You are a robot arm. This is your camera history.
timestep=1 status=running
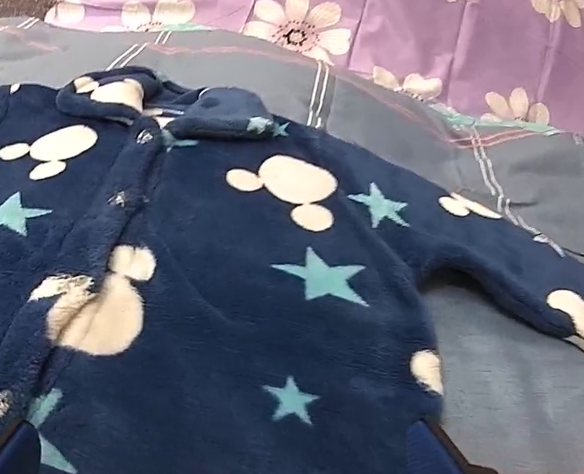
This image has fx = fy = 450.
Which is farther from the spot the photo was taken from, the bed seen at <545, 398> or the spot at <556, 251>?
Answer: the spot at <556, 251>
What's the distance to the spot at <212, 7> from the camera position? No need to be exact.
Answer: 37 inches
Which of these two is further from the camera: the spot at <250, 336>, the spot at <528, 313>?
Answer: the spot at <528, 313>
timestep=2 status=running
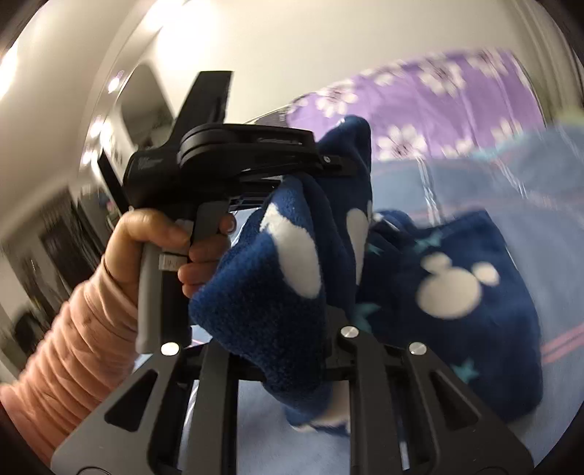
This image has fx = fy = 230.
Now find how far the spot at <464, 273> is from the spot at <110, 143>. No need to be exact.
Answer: 165 inches
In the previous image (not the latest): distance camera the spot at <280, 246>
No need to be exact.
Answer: 11 inches
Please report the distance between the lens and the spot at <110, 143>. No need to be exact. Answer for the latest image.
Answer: 101 inches
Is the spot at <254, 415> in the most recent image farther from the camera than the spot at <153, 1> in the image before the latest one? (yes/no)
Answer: no
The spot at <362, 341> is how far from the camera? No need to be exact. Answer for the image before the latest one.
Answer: 9 inches
